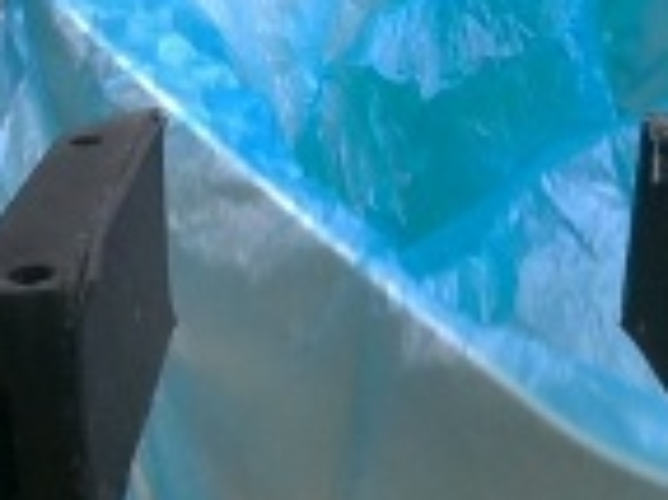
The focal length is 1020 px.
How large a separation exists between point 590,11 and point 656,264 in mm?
135

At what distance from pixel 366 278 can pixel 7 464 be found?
0.059m

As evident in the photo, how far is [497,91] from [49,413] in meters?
0.164

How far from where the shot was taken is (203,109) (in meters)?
0.147

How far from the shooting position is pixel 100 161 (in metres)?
0.093

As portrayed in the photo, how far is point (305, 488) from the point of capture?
0.138 meters

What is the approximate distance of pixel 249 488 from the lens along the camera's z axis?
5.62 inches

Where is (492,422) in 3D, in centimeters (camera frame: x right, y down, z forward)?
(1.8, 1.9, 11.9)

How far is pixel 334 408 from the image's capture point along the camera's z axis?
132 mm

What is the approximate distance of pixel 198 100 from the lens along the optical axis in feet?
0.487

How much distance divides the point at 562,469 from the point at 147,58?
0.085 metres

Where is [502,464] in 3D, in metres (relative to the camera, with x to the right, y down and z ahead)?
(0.019, 0.024, 0.121)

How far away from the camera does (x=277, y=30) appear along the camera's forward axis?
0.216 meters

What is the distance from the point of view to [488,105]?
221 mm

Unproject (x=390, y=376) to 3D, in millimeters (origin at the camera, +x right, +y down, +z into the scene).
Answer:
(7, 15, 125)

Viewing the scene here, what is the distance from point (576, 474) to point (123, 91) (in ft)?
0.268

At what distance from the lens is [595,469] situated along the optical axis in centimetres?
11.5
